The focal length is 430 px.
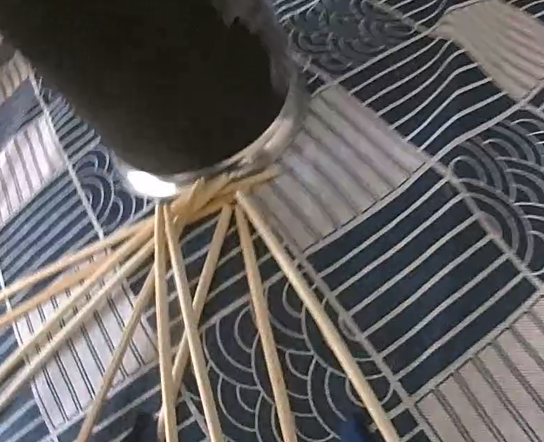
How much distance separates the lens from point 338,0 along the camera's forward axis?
10.65 inches

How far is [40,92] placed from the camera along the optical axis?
31.7 cm

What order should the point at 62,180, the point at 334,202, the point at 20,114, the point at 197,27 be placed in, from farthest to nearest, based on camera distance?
1. the point at 20,114
2. the point at 62,180
3. the point at 334,202
4. the point at 197,27

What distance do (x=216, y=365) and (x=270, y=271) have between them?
0.155ft

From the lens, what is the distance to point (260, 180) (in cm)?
21.3

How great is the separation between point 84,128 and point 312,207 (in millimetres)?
173

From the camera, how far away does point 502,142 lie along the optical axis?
0.192 m

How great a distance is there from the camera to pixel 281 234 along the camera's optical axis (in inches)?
7.75

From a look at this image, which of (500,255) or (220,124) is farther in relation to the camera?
(220,124)

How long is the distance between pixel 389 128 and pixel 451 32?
9.2 centimetres

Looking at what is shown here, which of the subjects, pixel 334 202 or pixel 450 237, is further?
pixel 334 202

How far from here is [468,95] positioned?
0.687 ft

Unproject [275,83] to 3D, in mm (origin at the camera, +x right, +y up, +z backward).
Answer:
(3, 68, -203)

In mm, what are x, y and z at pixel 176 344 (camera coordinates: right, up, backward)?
(-43, -55, -184)

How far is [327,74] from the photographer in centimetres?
23.8

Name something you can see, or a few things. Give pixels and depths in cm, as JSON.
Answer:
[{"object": "tumbler", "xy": [133, 31], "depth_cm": 13.9}]

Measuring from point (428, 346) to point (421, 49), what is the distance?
17.1cm

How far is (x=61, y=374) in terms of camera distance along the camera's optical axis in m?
0.192
